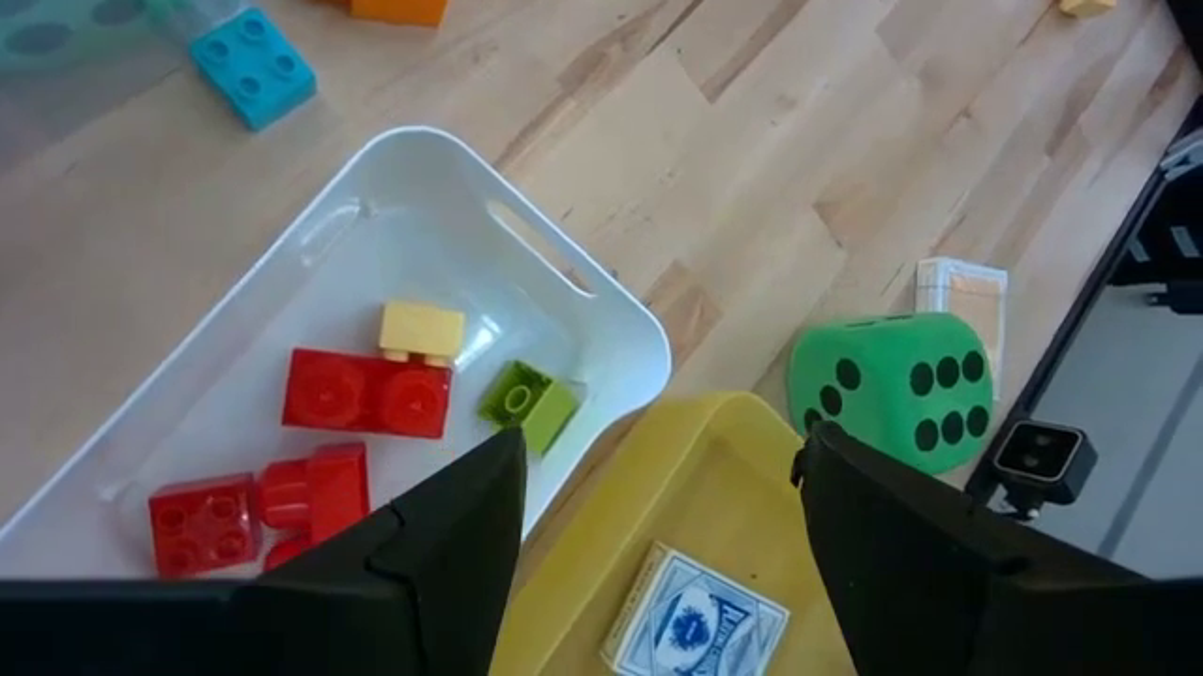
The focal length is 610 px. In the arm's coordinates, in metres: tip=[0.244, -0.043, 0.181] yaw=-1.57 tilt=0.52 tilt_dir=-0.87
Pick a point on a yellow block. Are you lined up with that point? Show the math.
Yellow block: pixel (420, 327)
Spot straight below the gripper: (464, 377)
Offset right in the picture ≈ -0.023 m
Offset up in the picture ≈ 0.023 m
Picture right, in the arm's axes = (cos(yaw), sin(yaw)) = (cos(-1.57), sin(-1.57)) = (0.001, -1.000)
Picture up, in the arm's axes = (-sin(yaw), cos(yaw)) = (1.000, 0.001)
Move = offset right · picture right + offset up · picture up = -0.023 · (0.001, -1.000) + 0.023 · (1.000, 0.001) = (0.023, 0.023) m
Target = tip + move = (0.244, -0.043) + (0.023, 0.023) = (0.267, -0.020) m
Length of the move = √(0.023² + 0.023²) = 0.033 m
Lined up (within 0.02 m)? 0.033 ≥ 0.02, so no
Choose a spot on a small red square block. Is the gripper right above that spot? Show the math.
Small red square block: pixel (352, 393)
Spot straight below the gripper: (464, 377)
Offset right in the picture ≈ -0.049 m
Offset up in the picture ≈ -0.002 m
Picture right, in the arm's axes = (cos(yaw), sin(yaw)) = (cos(-1.57), sin(-1.57)) = (0.001, -1.000)
Picture up, in the arm's axes = (-sin(yaw), cos(yaw)) = (1.000, 0.001)
Move = offset right · picture right + offset up · picture up = -0.049 · (0.001, -1.000) + (-0.002) · (1.000, 0.001) = (-0.002, 0.049) m
Target = tip + move = (0.244, -0.043) + (-0.002, 0.049) = (0.242, 0.006) m
Length of the move = √((-0.002)² + 0.049²) = 0.049 m
Lined up (within 0.02 m)? 0.049 ≥ 0.02, so no
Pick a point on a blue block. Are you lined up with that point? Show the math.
Blue block: pixel (245, 55)
Spot straight below the gripper: (464, 377)
Offset right in the picture ≈ -0.086 m
Offset up in the picture ≈ 0.129 m
Picture right, in the arm's axes = (cos(yaw), sin(yaw)) = (cos(-1.57), sin(-1.57)) = (0.001, -1.000)
Picture up, in the arm's axes = (-sin(yaw), cos(yaw)) = (1.000, 0.001)
Move = offset right · picture right + offset up · picture up = -0.086 · (0.001, -1.000) + 0.129 · (1.000, 0.001) = (0.129, 0.086) m
Target = tip + move = (0.244, -0.043) + (0.129, 0.086) = (0.373, 0.043) m
Length of the move = √(0.129² + 0.086²) = 0.155 m
Lined up (within 0.02 m)? 0.155 ≥ 0.02, so no
